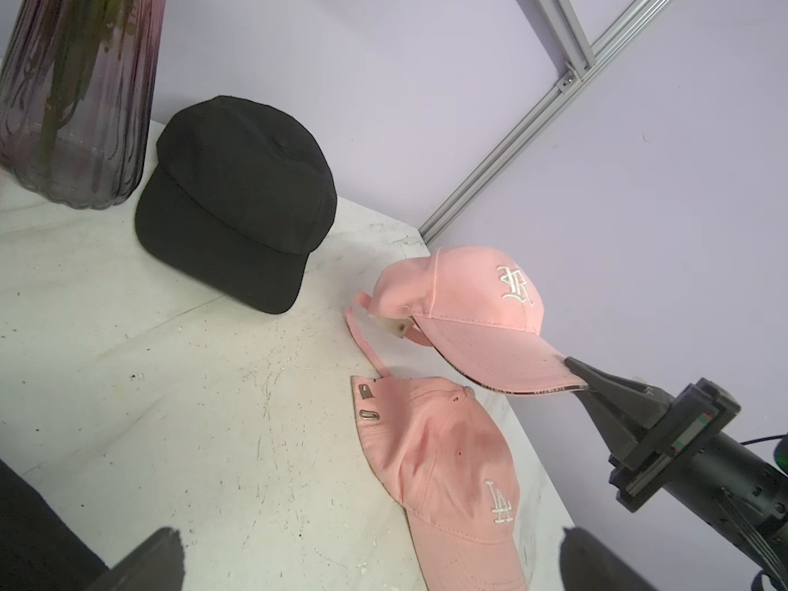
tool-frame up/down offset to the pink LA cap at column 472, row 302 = 5.6 cm down.
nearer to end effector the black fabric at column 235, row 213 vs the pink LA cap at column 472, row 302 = The pink LA cap.
